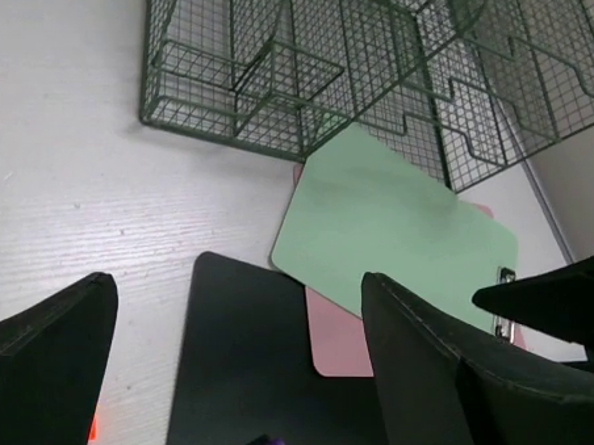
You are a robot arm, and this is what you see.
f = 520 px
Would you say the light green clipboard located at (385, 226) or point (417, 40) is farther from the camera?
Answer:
Point (417, 40)
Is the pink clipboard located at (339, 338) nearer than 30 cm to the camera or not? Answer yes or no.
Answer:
No
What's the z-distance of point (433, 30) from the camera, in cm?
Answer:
75.4 cm
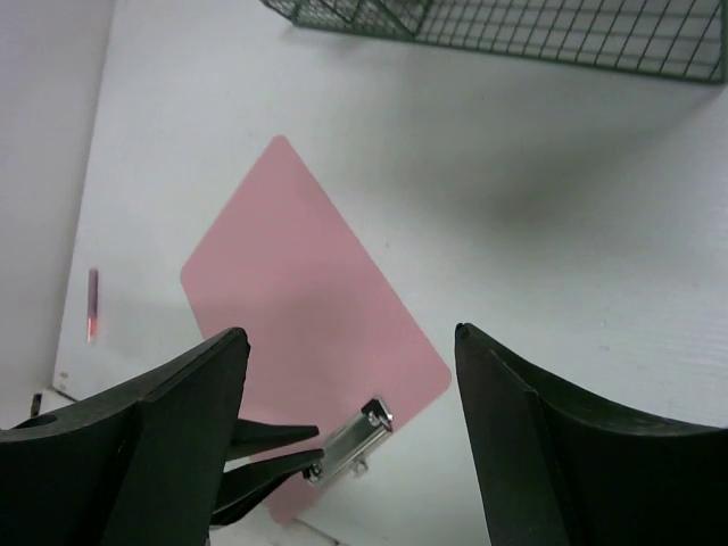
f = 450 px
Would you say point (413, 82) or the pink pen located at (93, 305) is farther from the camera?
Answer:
The pink pen located at (93, 305)
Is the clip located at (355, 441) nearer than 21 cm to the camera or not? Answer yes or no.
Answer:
No
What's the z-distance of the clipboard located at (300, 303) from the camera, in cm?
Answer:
40.8 cm
